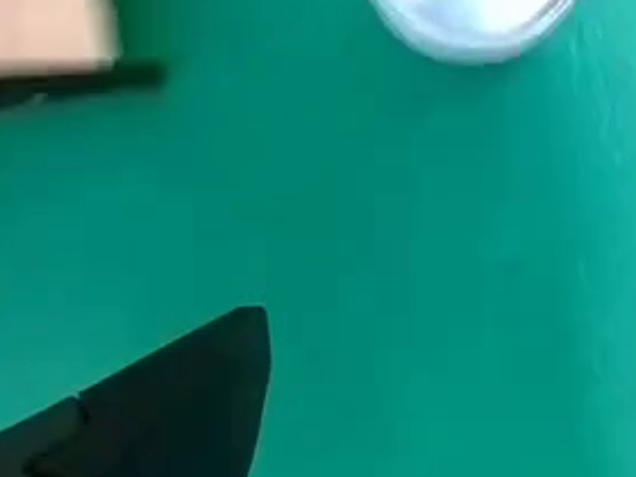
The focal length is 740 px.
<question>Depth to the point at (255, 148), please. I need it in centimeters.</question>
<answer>It's about 31.5 cm away.</answer>
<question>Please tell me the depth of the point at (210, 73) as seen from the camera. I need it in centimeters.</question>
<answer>The depth is 31.3 cm.</answer>
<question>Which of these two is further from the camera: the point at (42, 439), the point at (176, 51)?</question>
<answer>The point at (176, 51), I'd say.</answer>
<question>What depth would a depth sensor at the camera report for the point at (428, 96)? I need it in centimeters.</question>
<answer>Roughly 29.3 cm.</answer>
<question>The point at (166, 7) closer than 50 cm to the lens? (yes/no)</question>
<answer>yes</answer>
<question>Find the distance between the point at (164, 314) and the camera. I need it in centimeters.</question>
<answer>About 34.0 cm.</answer>
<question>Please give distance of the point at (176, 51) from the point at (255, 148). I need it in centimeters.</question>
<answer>It's about 5.2 cm.</answer>
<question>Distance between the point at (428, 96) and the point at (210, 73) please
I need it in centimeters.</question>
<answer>They're about 9.2 cm apart.</answer>
